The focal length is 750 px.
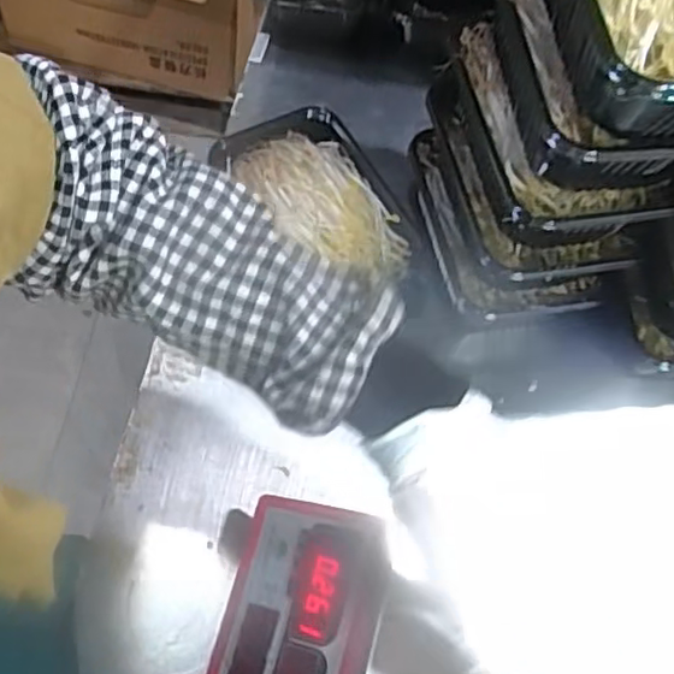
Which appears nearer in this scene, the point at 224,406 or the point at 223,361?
the point at 223,361

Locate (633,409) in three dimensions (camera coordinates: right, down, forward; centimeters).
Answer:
(23.6, 5.9, 68.3)

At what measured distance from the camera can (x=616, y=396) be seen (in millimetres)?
680

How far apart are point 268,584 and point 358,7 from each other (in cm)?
53.9

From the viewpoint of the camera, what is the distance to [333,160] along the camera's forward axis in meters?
0.648

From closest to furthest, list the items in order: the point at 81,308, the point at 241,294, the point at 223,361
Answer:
the point at 241,294
the point at 223,361
the point at 81,308

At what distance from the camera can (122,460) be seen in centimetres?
57.3

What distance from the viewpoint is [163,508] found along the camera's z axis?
56.6cm

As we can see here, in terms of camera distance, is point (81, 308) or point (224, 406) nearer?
point (224, 406)

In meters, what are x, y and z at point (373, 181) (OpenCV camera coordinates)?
(0.025, -0.131, 0.640)

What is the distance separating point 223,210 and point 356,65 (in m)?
0.527

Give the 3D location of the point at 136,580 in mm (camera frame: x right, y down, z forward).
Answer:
(-151, 179, 544)

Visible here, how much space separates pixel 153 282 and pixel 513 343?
431mm

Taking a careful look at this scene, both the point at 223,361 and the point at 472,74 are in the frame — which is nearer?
the point at 223,361

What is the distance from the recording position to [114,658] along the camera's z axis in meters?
0.521

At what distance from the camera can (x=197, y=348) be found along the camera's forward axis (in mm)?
338

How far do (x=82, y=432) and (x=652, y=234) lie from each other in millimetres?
1197

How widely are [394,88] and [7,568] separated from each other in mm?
642

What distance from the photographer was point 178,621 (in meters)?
0.536

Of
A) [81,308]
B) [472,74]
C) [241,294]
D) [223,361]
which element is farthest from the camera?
[81,308]

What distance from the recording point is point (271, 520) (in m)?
0.534

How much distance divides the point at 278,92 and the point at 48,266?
1.635 feet

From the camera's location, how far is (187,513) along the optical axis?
22.32 inches
